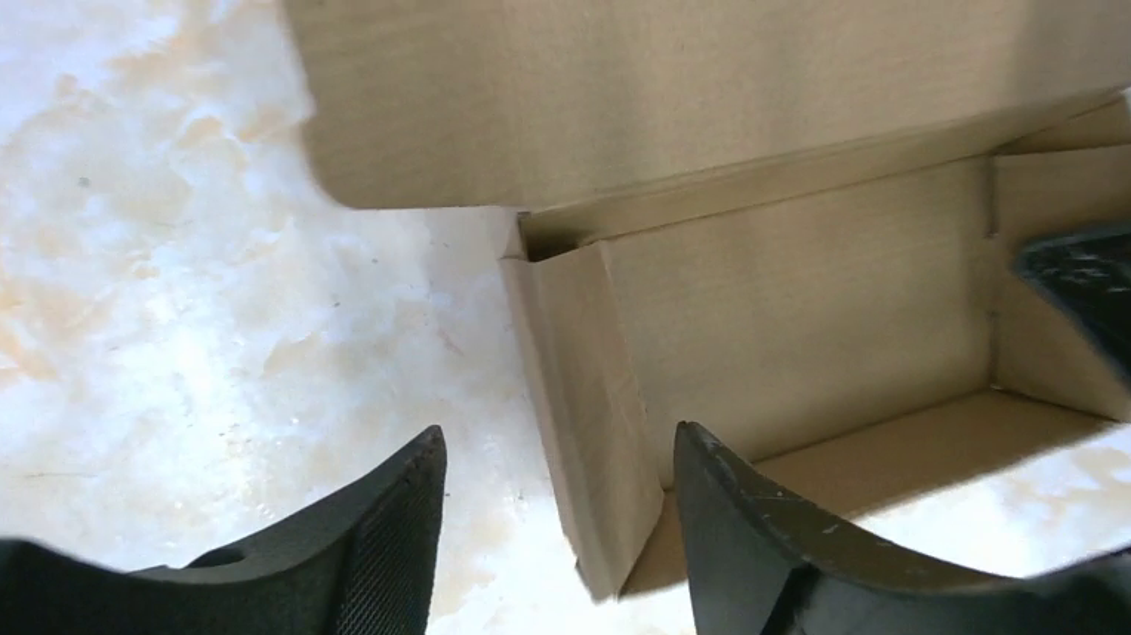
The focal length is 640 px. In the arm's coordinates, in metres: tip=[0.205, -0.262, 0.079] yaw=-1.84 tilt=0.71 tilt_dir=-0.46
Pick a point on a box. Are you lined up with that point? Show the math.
Box: pixel (786, 163)
Going straight down, the gripper lands at: (531, 376)
Error right in the image ≈ 0.053 m
Error up in the image ≈ 0.063 m
Image right, in the arm's axes = (cos(yaw), sin(yaw)) = (cos(-1.84), sin(-1.84)) = (-0.266, -0.964)
Image up, in the arm's axes = (-sin(yaw), cos(yaw)) = (0.964, -0.266)
Move = error right * image right + error up * image up = 0.053 * (-0.266, -0.964) + 0.063 * (0.964, -0.266) = (0.047, -0.068) m
Goal = tip + move = (0.205, -0.262) + (0.047, -0.068) = (0.252, -0.330) m
Distance to move = sqrt(0.047^2 + (-0.068)^2) = 0.083 m
Lined up (within 0.02 m)? 0.083 >= 0.02, so no
